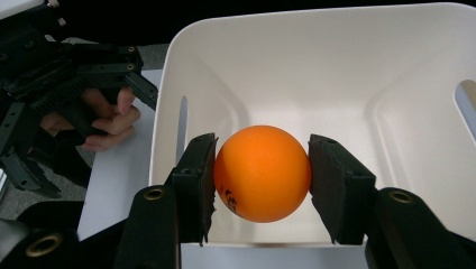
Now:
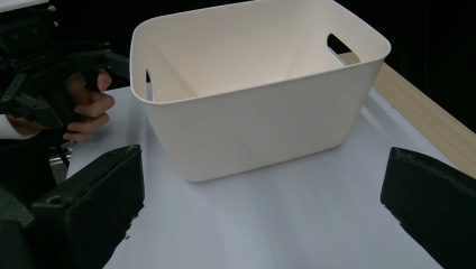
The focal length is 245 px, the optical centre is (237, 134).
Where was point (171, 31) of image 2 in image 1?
[225, 40]
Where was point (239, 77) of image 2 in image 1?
[303, 97]
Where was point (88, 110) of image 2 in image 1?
[107, 128]
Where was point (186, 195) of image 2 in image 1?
[208, 250]
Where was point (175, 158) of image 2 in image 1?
hidden
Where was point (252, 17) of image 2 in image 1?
[348, 32]
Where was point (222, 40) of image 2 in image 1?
[295, 56]
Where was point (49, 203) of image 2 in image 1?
on the gripper
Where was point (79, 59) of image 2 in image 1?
[96, 77]
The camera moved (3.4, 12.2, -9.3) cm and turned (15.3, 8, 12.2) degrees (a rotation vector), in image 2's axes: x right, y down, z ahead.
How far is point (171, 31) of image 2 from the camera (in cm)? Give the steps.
In image 1: (225, 40)
Lens distortion: small
With the camera's turn undone = (225, 40) rotated by (-15.3, -8, -12.2) degrees = (180, 116)
Disparity in y = 116 - 31 = 85 px
Pixels from centre = 116 - 134 = -18 px
Depth = (focal length · move down - pixels from centre · move ahead) / disparity = (245 · 12.2 - (-18) · (-9.3)) / 85 = (2989 - 167.4) / 85 = 2821.6 / 85 = 33.2 cm
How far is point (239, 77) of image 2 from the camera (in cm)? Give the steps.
In image 1: (303, 97)
Lens distortion: small
With the camera's turn undone = (303, 97) rotated by (-15.3, -8, -12.2) degrees = (265, 153)
Disparity in y = 153 - 77 = 76 px
Pixels from centre = 153 - 134 = 19 px
Depth = (focal length · move down - pixels from centre · move ahead) / disparity = (245 · 12.2 - 19 · (-9.3)) / 76 = (2989 - (-176.7)) / 76 = 3165.7 / 76 = 41.7 cm
